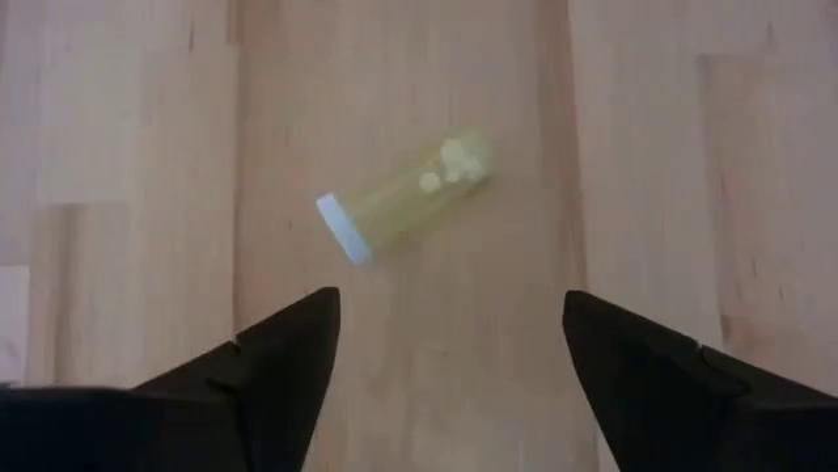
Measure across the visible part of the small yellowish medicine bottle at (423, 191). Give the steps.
Physical size ≈ 6.6 cm
Endpoints: (333, 234), (488, 162)
Size in pixels = √((488 - 333)² + (234 - 162)²) = 171 px
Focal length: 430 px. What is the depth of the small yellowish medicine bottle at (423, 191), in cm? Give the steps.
Distance from the camera = focal length × physical size / size in pixels = 430 × 6.6 / 171 = 16.6 cm
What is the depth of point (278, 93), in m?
0.174
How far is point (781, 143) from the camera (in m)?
0.155
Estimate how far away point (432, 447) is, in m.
0.155
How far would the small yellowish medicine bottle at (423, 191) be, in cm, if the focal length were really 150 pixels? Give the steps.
Distance from the camera = focal length × physical size / size in pixels = 150 × 6.6 / 171 = 5.8 cm
